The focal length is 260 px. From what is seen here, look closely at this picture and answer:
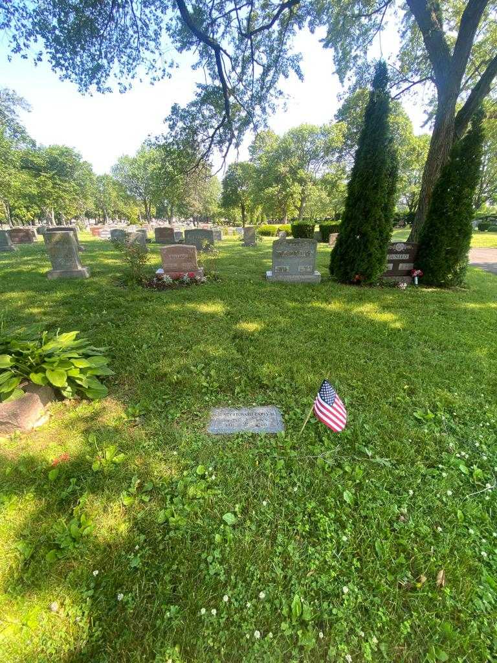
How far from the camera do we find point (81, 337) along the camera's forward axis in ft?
13.0

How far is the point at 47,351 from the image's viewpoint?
98.8 inches

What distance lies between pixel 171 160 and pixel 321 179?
24348 mm

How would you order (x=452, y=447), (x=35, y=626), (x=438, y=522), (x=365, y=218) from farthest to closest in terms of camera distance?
(x=365, y=218)
(x=452, y=447)
(x=438, y=522)
(x=35, y=626)

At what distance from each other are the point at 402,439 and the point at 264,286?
17.2 ft

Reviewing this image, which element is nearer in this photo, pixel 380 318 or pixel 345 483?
pixel 345 483

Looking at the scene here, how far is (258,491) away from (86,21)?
36.3 feet

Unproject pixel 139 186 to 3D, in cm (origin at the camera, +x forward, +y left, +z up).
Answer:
(4266, 1811, 2414)

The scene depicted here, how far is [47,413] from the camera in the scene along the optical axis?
98.3 inches

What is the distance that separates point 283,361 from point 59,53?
10.5m

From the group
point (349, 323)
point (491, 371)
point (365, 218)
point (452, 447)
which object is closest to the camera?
point (452, 447)

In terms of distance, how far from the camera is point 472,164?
5973 millimetres

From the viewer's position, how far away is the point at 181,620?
123 centimetres

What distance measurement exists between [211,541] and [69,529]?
34.3 inches

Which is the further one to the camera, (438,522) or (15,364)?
(15,364)

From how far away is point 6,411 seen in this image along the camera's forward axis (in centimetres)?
222

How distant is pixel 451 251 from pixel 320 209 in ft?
115

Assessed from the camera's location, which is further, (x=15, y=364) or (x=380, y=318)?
(x=380, y=318)

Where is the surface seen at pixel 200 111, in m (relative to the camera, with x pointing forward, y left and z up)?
(9.55, 1.79, 8.20)

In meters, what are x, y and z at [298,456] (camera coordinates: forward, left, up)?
(2.05, -0.40, -0.99)

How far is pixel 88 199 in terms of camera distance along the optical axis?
146 feet

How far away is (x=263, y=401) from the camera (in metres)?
2.68

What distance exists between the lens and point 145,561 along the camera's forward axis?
1442mm
